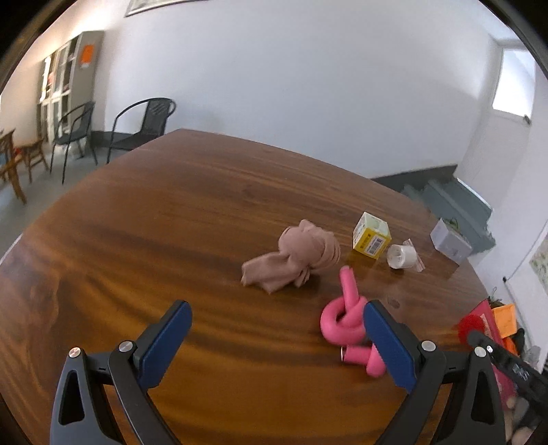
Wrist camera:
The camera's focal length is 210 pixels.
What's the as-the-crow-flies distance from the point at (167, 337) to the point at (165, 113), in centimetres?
roughly 193.4 cm
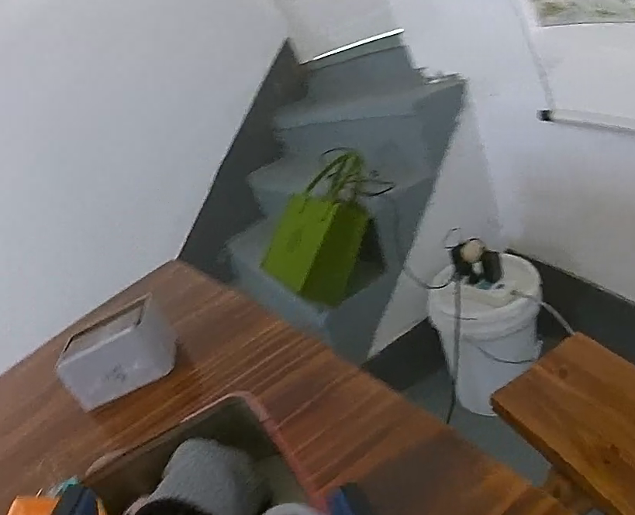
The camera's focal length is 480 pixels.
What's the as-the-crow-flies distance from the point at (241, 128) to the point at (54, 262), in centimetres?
roughly 94.0 cm
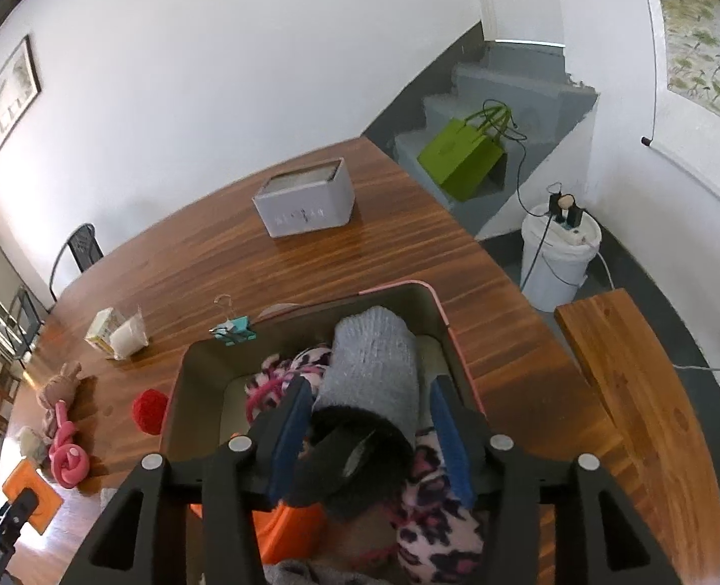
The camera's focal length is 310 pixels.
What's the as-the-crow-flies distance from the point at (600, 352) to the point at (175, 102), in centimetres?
roughly 212.6 cm
